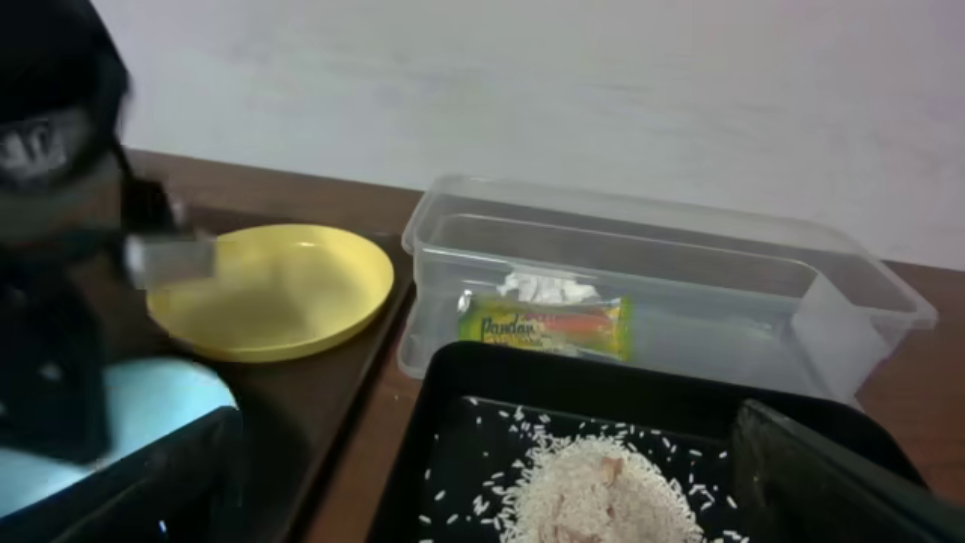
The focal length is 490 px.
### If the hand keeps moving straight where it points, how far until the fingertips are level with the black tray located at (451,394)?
around 0.182 meters

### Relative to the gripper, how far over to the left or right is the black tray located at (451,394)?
left: 0.018 meters

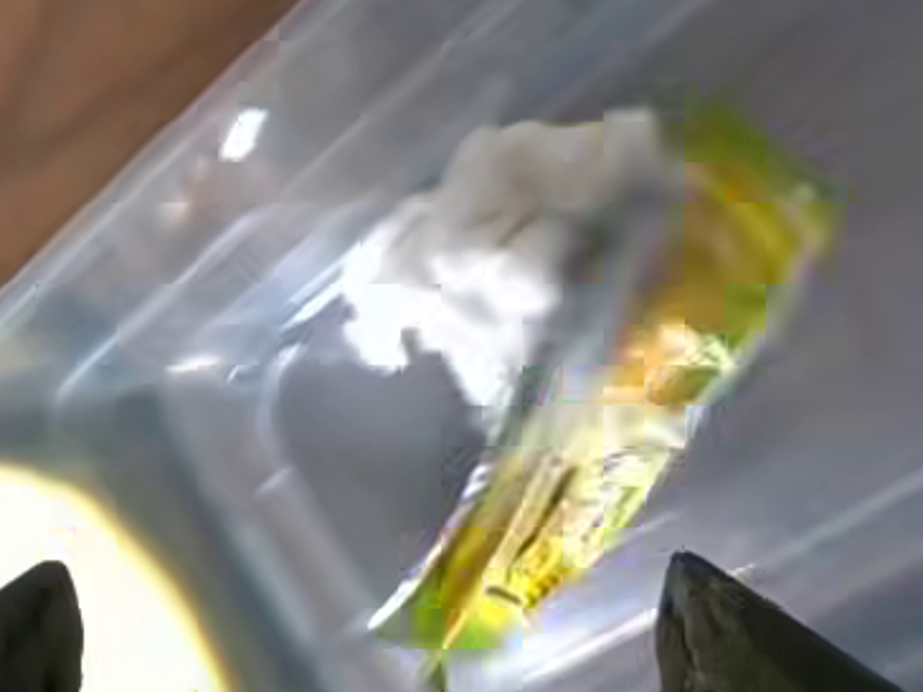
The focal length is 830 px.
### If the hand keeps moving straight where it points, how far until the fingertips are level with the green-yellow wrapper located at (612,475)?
around 0.075 meters

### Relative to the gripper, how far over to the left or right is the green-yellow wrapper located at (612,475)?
right: 0.055 meters

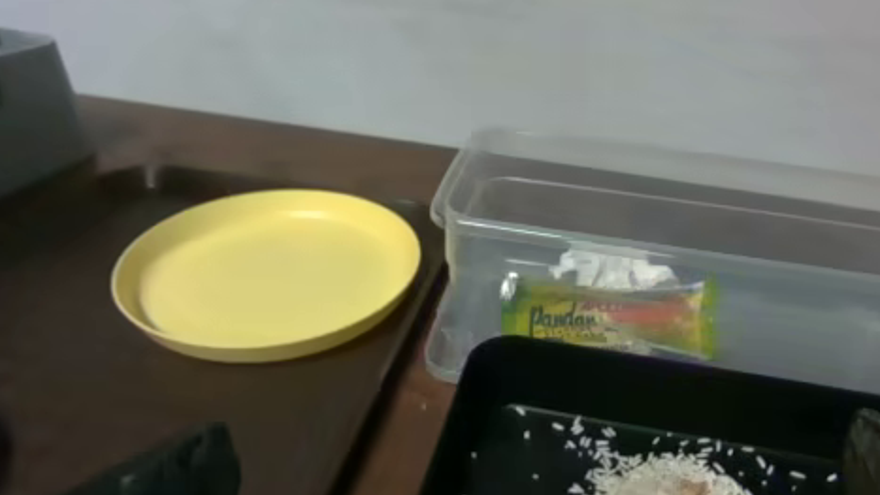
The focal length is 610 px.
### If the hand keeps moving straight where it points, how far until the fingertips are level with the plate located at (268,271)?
around 0.286 meters

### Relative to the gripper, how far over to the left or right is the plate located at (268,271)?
left: 0.172 meters

